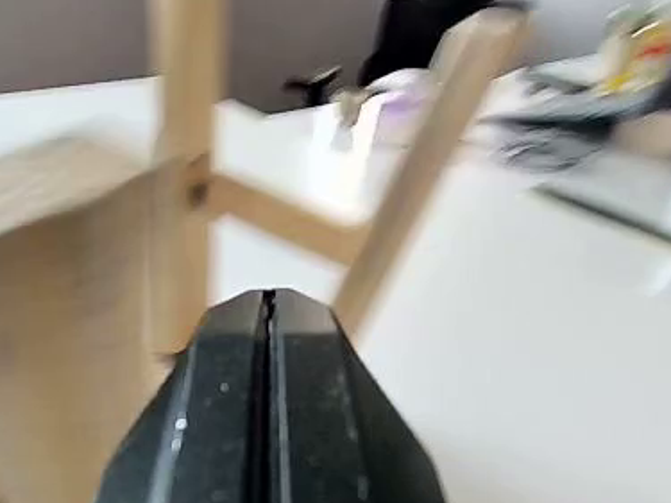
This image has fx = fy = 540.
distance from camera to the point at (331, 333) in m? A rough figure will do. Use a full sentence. As far as I can tell, the point at (331, 333) is 0.07 meters from the camera.
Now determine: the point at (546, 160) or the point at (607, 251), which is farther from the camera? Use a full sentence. In terms of distance to the camera, between the point at (546, 160) and the point at (607, 251) the larger belongs to the point at (546, 160).
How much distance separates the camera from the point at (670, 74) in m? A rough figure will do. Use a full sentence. The point at (670, 74) lies at roughly 0.78 meters from the camera.
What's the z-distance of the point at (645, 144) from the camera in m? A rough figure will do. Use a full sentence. The distance from the camera to the point at (645, 144) is 0.87 meters.
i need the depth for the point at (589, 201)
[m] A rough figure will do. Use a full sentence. Along the camera's viewing axis, the point at (589, 201) is 0.68 meters out.
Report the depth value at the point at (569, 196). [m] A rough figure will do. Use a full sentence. The range from the camera to the point at (569, 196) is 0.69 meters.
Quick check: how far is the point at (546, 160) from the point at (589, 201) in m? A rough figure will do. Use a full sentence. The straight-line distance between the point at (546, 160) and the point at (589, 201) is 0.13 meters.
